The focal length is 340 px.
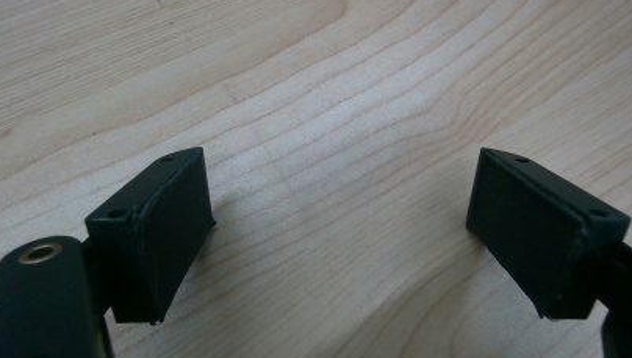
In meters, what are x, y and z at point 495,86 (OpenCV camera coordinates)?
(0.067, -0.034, 0.125)

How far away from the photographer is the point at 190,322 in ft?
0.294

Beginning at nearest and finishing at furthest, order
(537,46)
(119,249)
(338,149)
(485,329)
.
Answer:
(119,249) → (485,329) → (338,149) → (537,46)

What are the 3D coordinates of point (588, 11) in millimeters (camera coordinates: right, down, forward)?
(116, -71, 142)

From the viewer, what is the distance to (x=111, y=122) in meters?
0.113

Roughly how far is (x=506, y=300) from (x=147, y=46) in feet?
0.483

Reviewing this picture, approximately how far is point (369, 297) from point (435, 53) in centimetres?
9.4

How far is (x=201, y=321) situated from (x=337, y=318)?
0.119ft

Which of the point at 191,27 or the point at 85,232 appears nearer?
the point at 85,232

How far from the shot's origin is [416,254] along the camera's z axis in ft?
0.324

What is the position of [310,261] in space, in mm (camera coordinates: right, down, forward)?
(-2, 24, 97)

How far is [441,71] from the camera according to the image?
0.415ft

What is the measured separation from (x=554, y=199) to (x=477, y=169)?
0.024 metres

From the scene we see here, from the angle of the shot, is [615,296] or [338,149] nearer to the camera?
[615,296]

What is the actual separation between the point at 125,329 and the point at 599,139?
0.529 ft

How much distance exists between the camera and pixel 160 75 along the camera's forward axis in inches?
4.78

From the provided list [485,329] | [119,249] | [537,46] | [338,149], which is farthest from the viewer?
[537,46]

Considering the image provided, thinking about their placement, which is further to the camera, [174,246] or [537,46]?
[537,46]

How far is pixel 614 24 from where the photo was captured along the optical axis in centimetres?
14.0

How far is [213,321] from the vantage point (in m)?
0.090

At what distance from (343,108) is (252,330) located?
7.6cm

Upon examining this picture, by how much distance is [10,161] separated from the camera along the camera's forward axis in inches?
4.17

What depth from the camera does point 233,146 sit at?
0.364 feet
